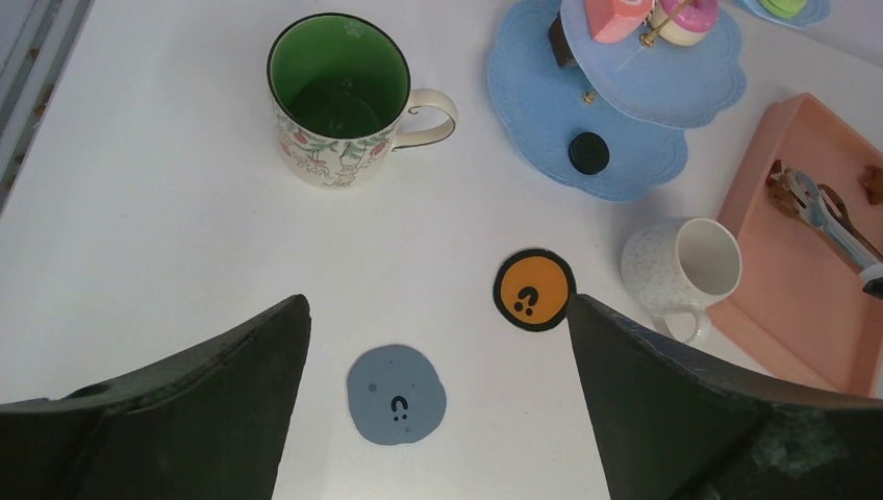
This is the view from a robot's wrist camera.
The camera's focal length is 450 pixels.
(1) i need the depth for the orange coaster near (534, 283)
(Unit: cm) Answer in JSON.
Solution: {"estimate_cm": 44.8}
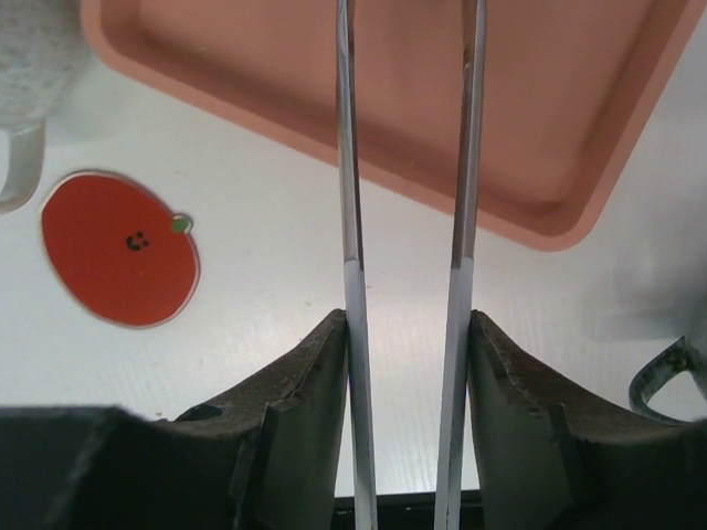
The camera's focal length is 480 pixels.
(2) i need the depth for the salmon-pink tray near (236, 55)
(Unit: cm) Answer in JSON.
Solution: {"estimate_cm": 20.9}
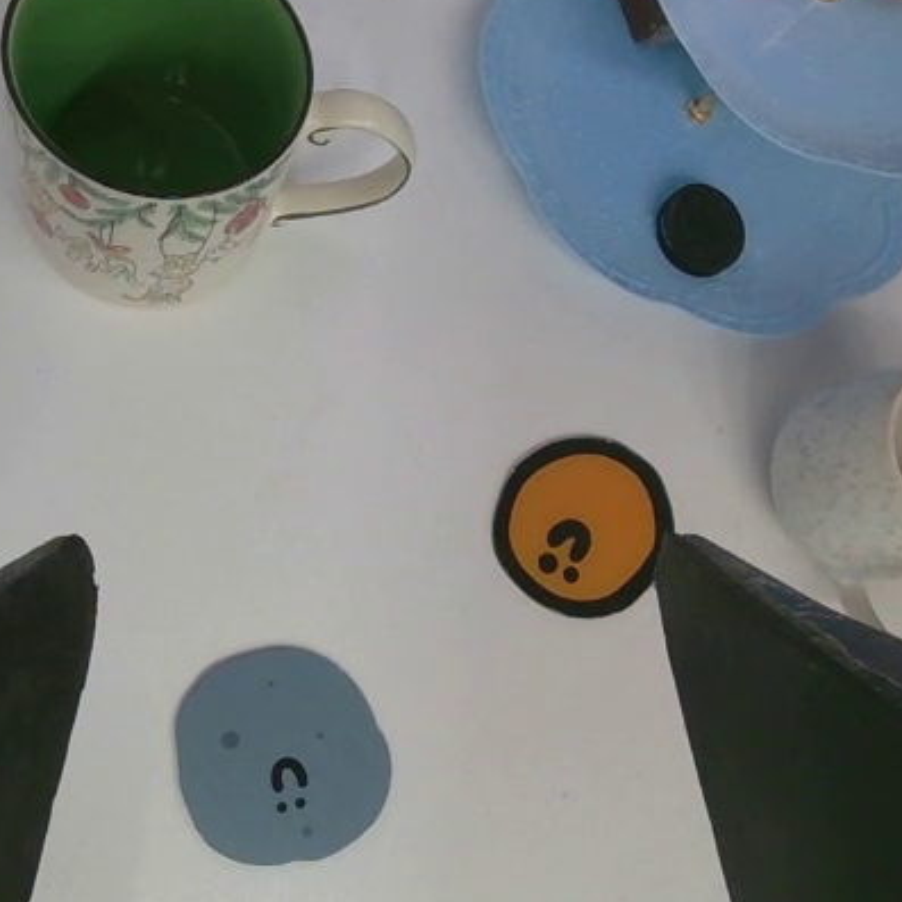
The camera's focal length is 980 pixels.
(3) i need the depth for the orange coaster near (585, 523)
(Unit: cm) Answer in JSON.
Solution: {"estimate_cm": 44.8}
